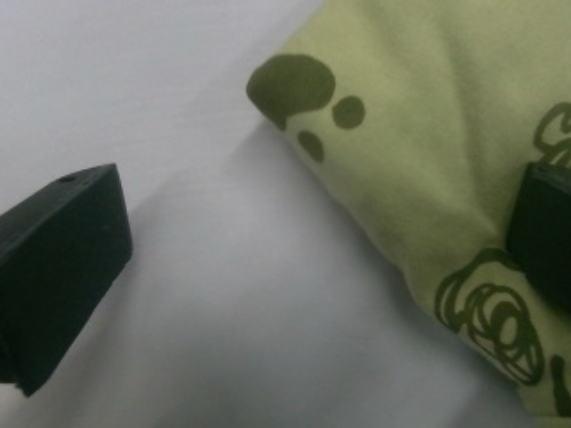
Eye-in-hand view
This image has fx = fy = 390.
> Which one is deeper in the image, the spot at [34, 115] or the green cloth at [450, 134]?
The spot at [34, 115] is the farther one.
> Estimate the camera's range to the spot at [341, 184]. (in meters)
0.087 m or so.
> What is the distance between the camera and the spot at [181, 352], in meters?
0.096 m or so.
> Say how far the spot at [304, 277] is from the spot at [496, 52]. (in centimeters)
roughly 6.8 cm
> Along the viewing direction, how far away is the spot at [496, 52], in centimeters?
It's roughly 8.1 cm from the lens.
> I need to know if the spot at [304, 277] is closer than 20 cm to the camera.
yes
